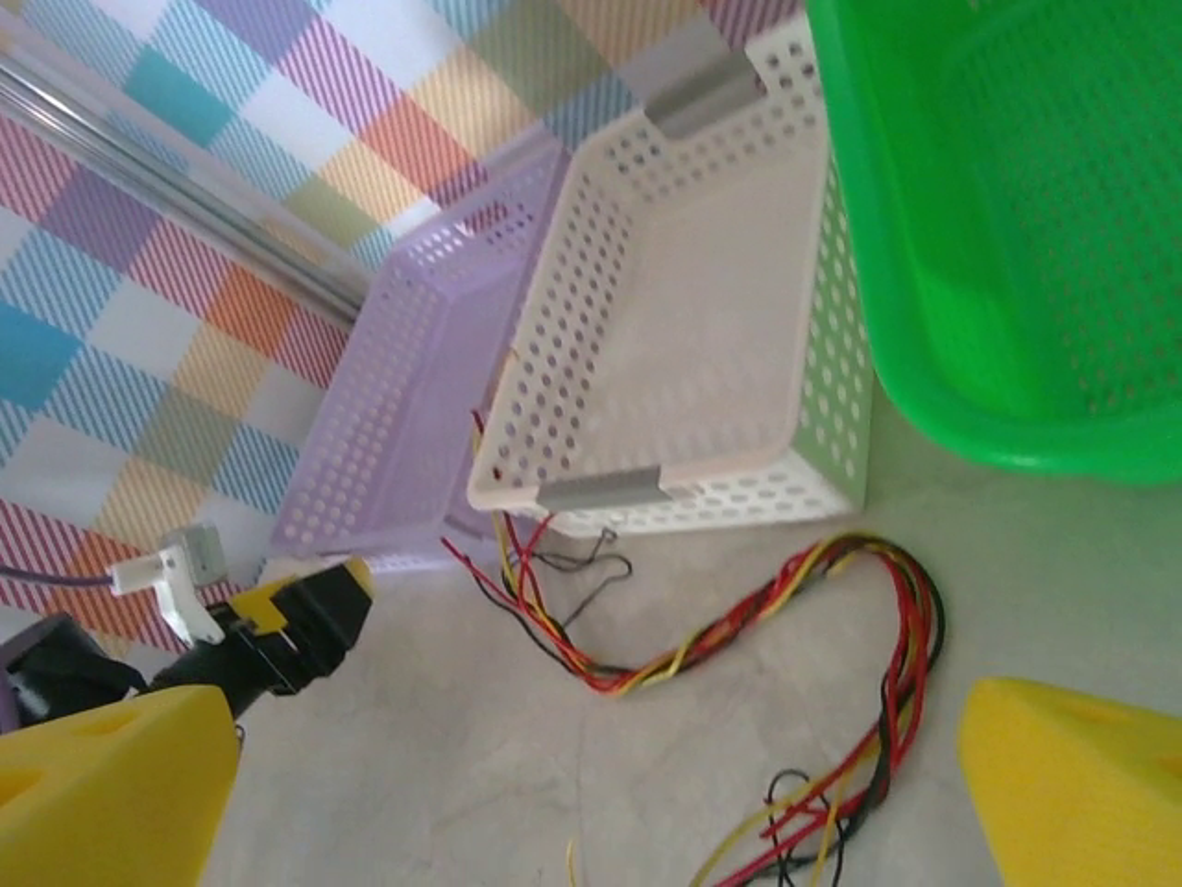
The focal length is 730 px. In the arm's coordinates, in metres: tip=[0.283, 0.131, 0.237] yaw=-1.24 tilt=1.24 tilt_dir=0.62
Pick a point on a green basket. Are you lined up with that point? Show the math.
Green basket: pixel (1007, 130)
Spot straight below the gripper: below the image
Gap right in the image ≈ 0.105 m
Gap up in the image ≈ 0.328 m
Image right, in the arm's axes = (cos(yaw), sin(yaw)) = (cos(-1.24), sin(-1.24)) = (0.325, -0.946)
Image up, in the arm's axes = (-sin(yaw), cos(yaw)) = (0.946, 0.325)
Move = gap right × image right + gap up × image up = 0.105 × (0.325, -0.946) + 0.328 × (0.946, 0.325) = (0.344, 0.007) m
Goal = tip + move = (0.283, 0.131) + (0.344, 0.007) = (0.627, 0.138) m
Length of the move = √(0.344² + 0.007²) = 0.344 m
Lined up (within 0.02 m)? 0.344 ≥ 0.02, so no
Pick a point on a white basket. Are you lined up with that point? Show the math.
White basket: pixel (684, 388)
Spot straight below the gripper: below the image
Gap right in the image ≈ -0.107 m
Gap up in the image ≈ 0.280 m
Image right, in the arm's axes = (cos(yaw), sin(yaw)) = (cos(-1.24), sin(-1.24)) = (0.325, -0.946)
Image up, in the arm's axes = (-sin(yaw), cos(yaw)) = (0.946, 0.325)
Move = gap right × image right + gap up × image up = -0.107 × (0.325, -0.946) + 0.280 × (0.946, 0.325) = (0.230, 0.192) m
Goal = tip + move = (0.283, 0.131) + (0.230, 0.192) = (0.513, 0.323) m
Length of the move = √(0.230² + 0.192²) = 0.300 m
Lined up (within 0.02 m)? 0.300 ≥ 0.02, so no
